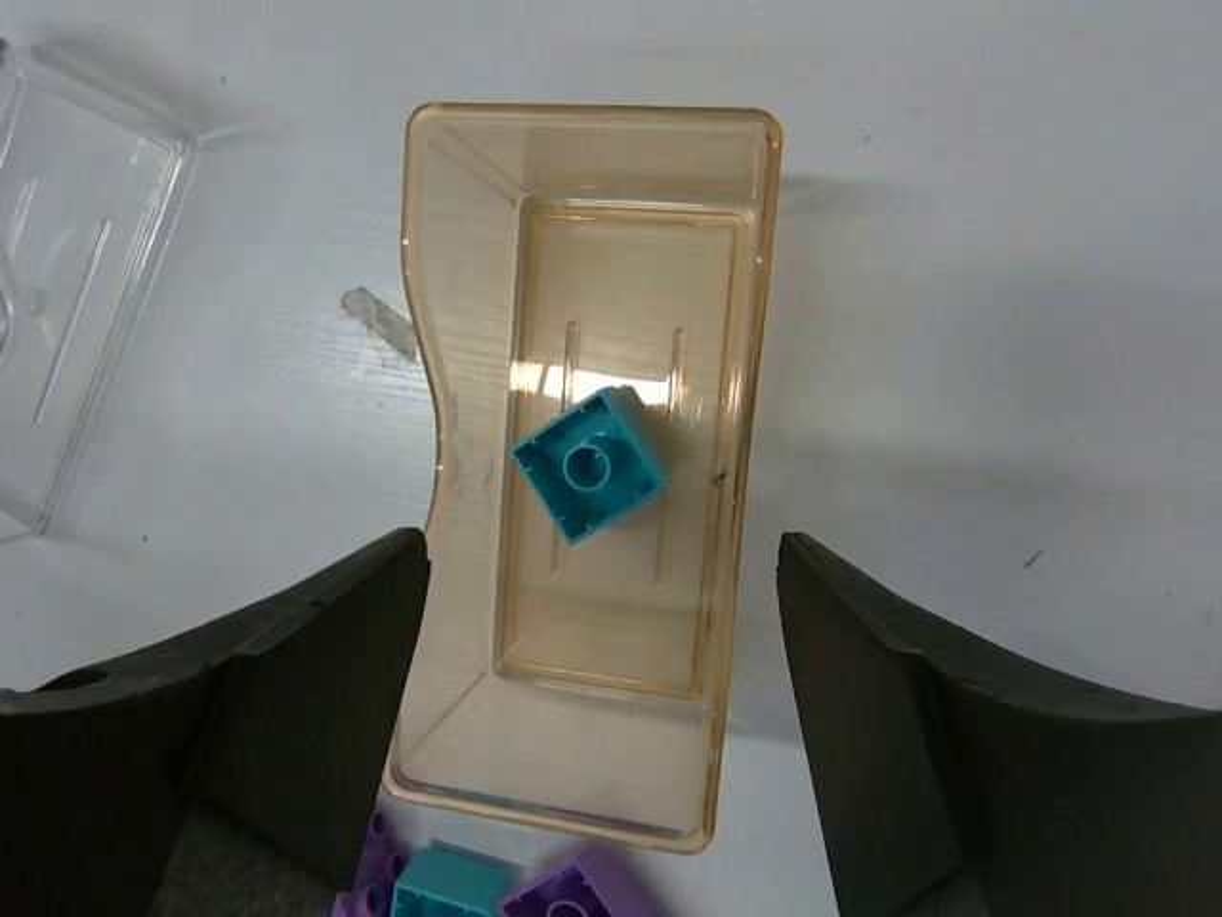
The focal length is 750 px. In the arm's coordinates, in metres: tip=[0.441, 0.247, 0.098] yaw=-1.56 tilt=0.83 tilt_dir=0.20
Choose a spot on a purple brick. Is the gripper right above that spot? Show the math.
Purple brick: at (592, 887)
Spot straight below the gripper: (662, 501)
Error right in the image ≈ -0.017 m
Error up in the image ≈ -0.111 m
Image right, in the arm's axes = (cos(yaw), sin(yaw)) = (cos(-1.56), sin(-1.56)) = (0.011, -1.000)
Image up, in the arm's axes = (-sin(yaw), cos(yaw)) = (1.000, 0.011)
Move = error right * image right + error up * image up = -0.017 * (0.011, -1.000) + (-0.111) * (1.000, 0.011) = (-0.111, 0.016) m
Target = tip + move = (0.441, 0.247) + (-0.111, 0.016) = (0.330, 0.263) m
Length of the move = sqrt((-0.111)^2 + 0.016^2) = 0.112 m
Lined up (within 0.02 m)? 0.112 >= 0.02, so no
